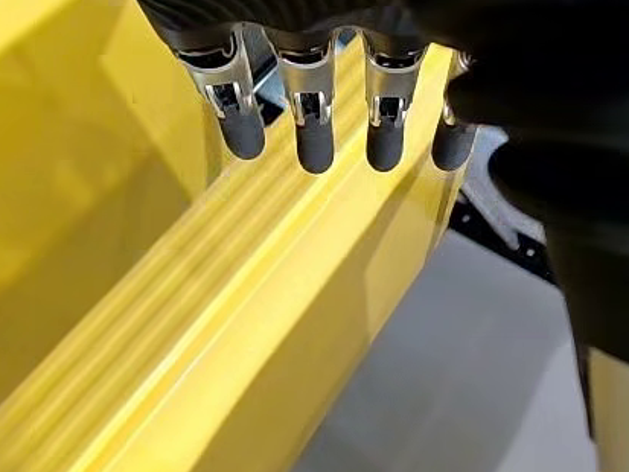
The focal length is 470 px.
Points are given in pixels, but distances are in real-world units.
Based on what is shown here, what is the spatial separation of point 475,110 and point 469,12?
0.012 m

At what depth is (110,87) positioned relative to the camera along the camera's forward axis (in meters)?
0.469

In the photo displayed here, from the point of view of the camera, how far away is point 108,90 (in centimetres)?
46.9

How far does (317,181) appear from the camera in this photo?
0.665ft

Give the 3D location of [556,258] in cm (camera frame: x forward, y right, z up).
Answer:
(6.3, 3.3, -0.3)

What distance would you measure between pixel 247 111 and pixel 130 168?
0.403 meters

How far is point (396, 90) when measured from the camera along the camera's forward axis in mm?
154

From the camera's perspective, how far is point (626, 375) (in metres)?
0.061

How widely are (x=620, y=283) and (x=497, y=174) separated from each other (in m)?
0.021

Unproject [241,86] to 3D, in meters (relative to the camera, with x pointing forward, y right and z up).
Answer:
(0.143, -0.021, 0.044)

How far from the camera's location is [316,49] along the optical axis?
135mm

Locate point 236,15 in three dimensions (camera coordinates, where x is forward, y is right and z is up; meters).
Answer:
(0.096, -0.015, 0.043)

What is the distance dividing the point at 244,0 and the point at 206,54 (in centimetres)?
3.3

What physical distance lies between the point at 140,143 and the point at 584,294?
1.696 feet

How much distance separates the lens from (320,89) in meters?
0.153

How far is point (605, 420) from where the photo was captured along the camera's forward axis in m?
0.066

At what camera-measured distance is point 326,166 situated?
179 millimetres
